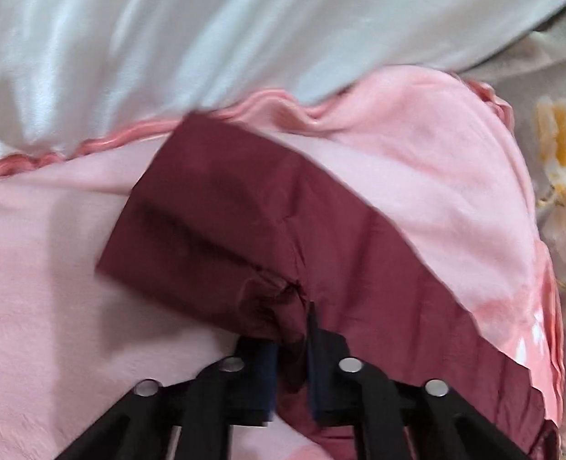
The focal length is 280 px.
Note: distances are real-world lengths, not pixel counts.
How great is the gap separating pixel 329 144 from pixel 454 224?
0.12 meters

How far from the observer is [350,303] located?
136 millimetres

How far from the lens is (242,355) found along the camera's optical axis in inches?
3.31

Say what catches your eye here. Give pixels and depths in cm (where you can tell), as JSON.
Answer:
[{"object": "blanket", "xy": [18, 284]}, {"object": "shiny white satin cover", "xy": [200, 14], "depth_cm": 10.2}, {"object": "bunched sleeve", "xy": [246, 224]}]

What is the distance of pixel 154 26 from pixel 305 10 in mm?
89

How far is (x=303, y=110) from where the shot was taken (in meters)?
0.18

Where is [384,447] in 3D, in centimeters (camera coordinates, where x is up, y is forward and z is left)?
(-4.7, 4.4, -2.1)

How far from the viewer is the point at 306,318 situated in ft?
0.33

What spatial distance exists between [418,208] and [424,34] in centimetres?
17.9

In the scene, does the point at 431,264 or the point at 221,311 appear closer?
the point at 221,311

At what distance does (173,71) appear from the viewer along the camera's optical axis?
4.93 inches

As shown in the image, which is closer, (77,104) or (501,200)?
(77,104)

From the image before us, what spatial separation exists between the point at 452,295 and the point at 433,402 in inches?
6.09

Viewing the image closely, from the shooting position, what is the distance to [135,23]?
3.43 inches

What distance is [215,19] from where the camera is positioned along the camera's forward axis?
0.11 meters

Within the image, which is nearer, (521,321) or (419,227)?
(419,227)

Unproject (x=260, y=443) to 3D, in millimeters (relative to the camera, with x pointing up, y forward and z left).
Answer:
(-95, 98, 11)

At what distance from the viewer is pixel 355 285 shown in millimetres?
140
